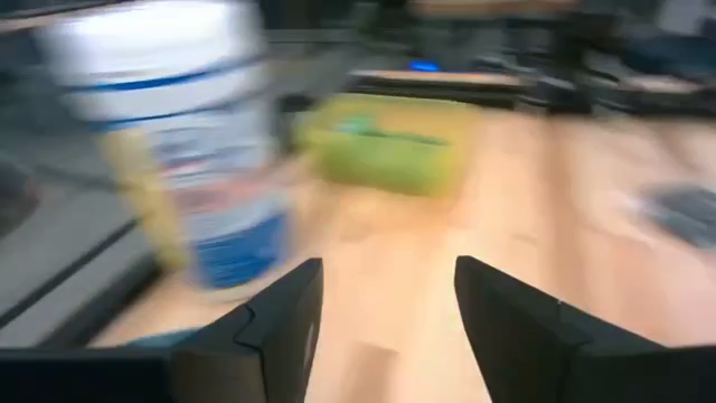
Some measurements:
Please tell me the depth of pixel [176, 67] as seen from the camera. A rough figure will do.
Approximately 196 millimetres.
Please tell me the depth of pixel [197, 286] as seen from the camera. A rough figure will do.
Approximately 294 millimetres.
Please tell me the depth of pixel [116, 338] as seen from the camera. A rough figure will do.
Approximately 277 millimetres.
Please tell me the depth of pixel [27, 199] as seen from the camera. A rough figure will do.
Approximately 2152 millimetres.
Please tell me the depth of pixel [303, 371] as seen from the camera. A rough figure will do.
Approximately 82 millimetres.
